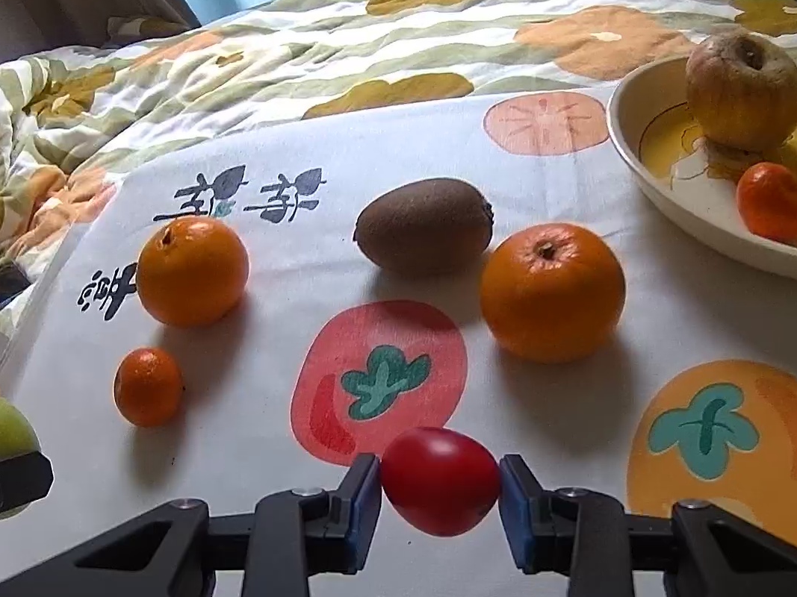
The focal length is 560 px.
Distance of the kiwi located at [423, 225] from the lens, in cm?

25.3

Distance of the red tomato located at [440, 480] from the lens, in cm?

12.9

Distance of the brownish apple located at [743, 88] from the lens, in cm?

23.9

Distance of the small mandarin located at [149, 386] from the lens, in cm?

22.9

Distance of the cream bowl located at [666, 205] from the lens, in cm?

23.8

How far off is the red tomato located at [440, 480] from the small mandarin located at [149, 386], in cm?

16.5

